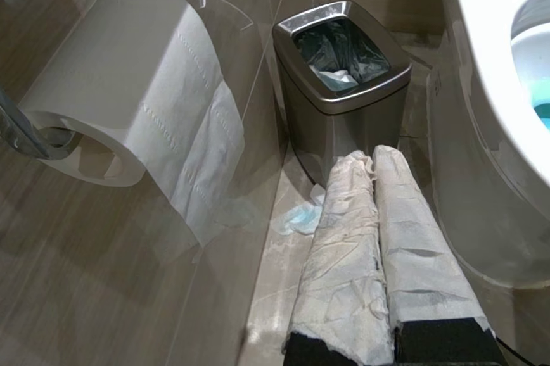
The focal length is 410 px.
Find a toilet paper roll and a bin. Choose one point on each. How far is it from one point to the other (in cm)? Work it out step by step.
Toilet paper roll: pixel (130, 88), depth ≈ 20.5 cm
Bin: pixel (345, 120), depth ≈ 66.2 cm
Difference across the image ≈ 13.4 cm
Depth difference = 66.2 - 20.5 = 45.7 cm
Total distance = √(difference across the image² + depth difference²) = √(13.4² + 45.7²) = 47.6 cm
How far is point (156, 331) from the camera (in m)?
0.428
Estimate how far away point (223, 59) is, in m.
0.532
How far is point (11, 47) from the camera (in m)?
0.233
